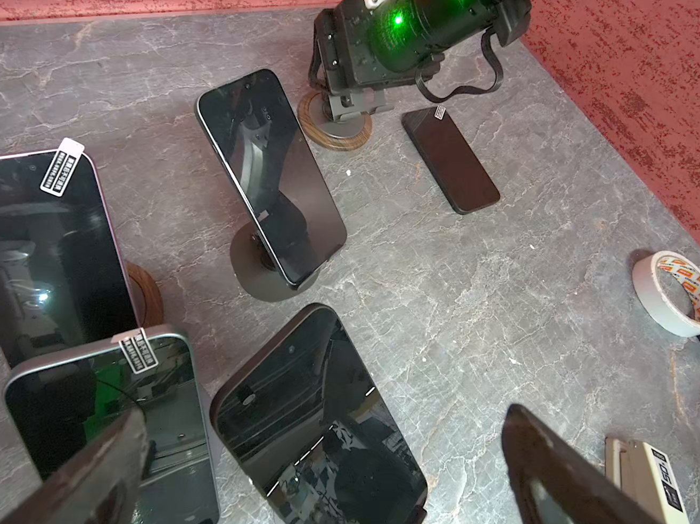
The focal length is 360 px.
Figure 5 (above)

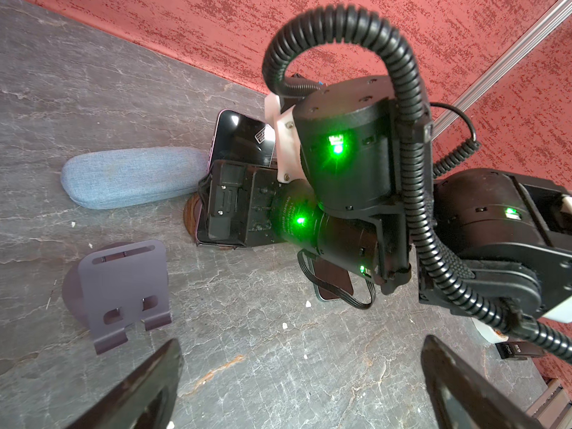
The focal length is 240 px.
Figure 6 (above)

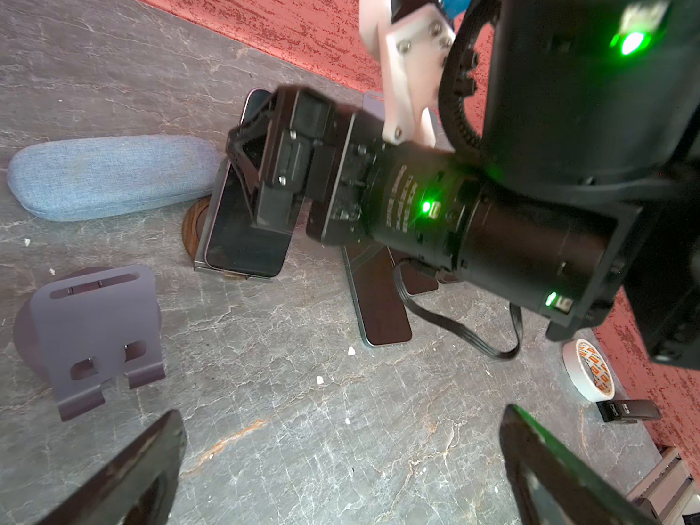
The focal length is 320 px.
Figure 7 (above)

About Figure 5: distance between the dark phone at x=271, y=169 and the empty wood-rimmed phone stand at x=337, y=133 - 17.9 cm
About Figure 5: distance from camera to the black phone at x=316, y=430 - 17.3 cm
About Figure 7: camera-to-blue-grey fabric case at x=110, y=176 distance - 26.9 cm
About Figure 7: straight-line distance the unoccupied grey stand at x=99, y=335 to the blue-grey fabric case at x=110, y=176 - 13.7 cm
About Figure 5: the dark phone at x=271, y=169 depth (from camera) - 26.8 cm
